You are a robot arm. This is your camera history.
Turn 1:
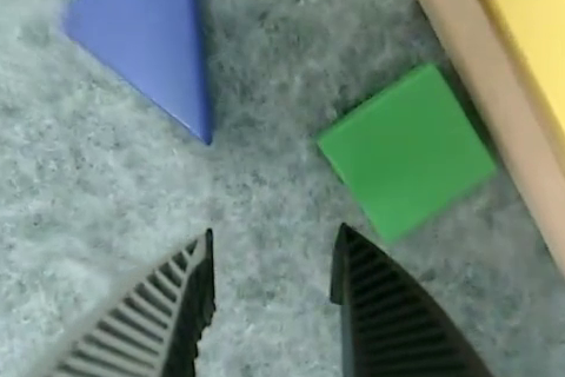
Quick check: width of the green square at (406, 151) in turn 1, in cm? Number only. 4.1
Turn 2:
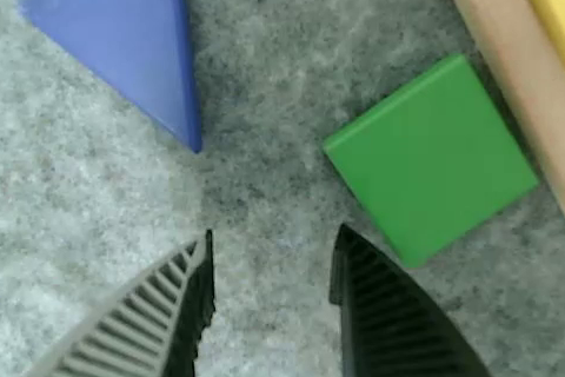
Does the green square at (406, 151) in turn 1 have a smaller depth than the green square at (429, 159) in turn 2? No
